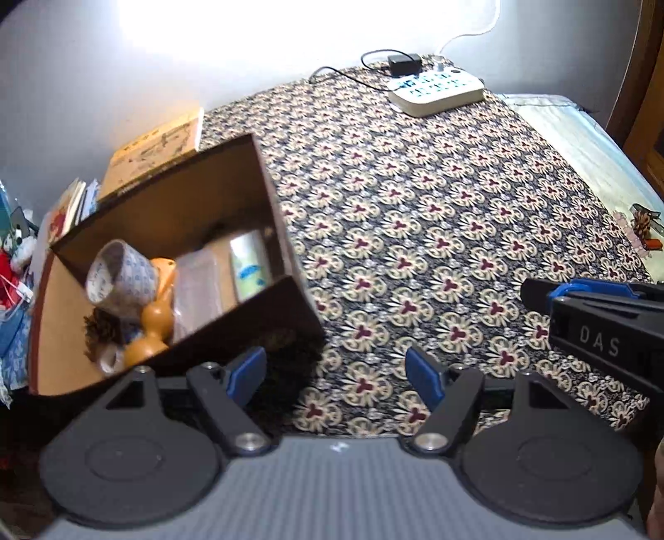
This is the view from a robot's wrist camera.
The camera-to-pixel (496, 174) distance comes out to 14.3 inches.
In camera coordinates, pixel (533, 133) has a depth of 15.8 inches.
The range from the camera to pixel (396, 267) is 12.4 inches.
